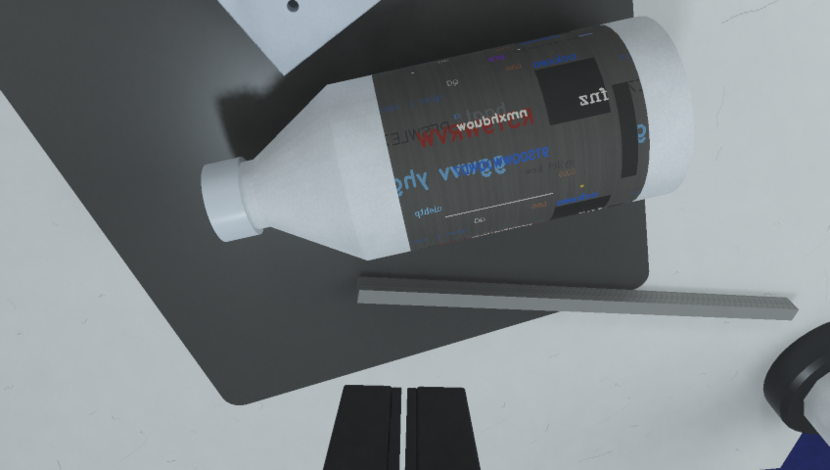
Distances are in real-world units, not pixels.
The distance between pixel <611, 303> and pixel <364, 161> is 18cm.
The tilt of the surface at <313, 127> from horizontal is 68 degrees.
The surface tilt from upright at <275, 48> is 90 degrees.
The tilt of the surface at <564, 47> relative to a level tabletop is 79 degrees.
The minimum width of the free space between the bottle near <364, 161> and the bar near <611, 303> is 5cm.
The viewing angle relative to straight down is 35 degrees.
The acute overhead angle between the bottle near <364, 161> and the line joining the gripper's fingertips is 12 degrees.
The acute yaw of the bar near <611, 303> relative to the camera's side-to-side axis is 9 degrees.
